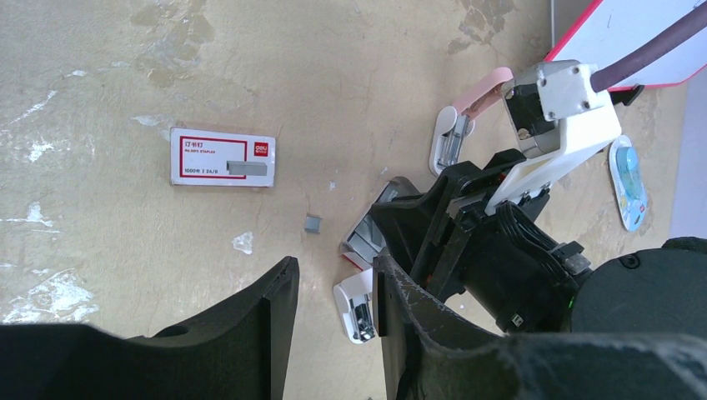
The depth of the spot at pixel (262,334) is 3.3 in.
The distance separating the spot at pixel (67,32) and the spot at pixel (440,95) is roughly 11.5 in.
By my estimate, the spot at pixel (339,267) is 12.4 in from the camera.
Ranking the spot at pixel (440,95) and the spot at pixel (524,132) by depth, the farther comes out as the spot at pixel (440,95).
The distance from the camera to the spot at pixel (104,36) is 8.5 in.
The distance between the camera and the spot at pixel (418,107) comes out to 13.4 in.
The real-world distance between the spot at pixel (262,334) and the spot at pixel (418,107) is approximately 11.6 in.
